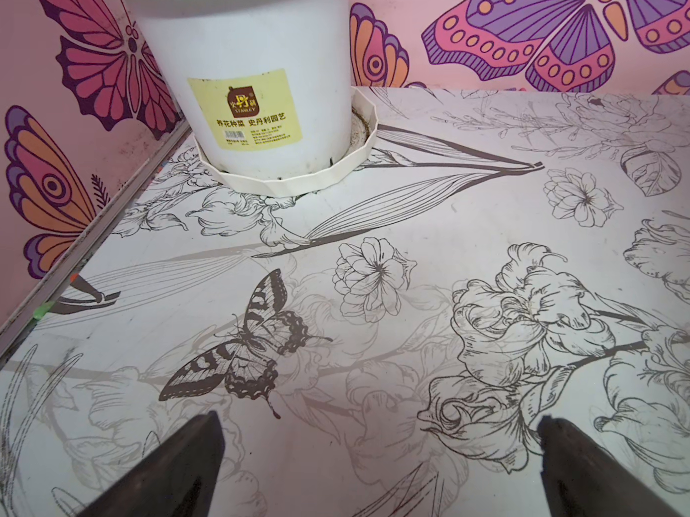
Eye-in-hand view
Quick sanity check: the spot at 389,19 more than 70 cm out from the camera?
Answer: no
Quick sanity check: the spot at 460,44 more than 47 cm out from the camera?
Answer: no
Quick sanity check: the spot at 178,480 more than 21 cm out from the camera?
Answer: no
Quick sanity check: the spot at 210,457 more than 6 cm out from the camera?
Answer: yes
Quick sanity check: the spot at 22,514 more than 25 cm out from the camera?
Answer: no
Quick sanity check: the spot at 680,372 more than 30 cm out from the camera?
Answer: no
